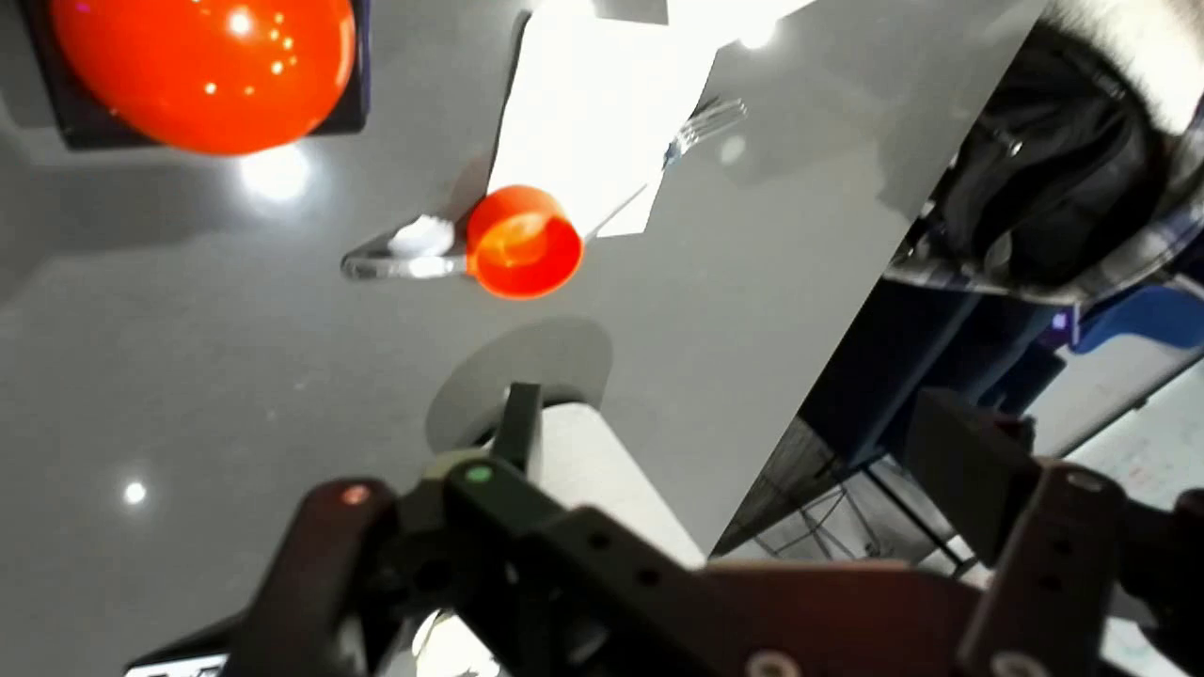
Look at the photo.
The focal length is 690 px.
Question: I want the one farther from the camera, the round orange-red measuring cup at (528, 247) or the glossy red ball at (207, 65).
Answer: round orange-red measuring cup

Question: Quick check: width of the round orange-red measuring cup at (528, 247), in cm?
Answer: 7.2

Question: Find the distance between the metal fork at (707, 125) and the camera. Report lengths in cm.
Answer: 51.8

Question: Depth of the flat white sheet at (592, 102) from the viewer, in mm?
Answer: 439

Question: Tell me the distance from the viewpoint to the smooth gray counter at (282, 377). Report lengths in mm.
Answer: 457

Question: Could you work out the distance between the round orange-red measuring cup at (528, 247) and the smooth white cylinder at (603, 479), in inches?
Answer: 9.4

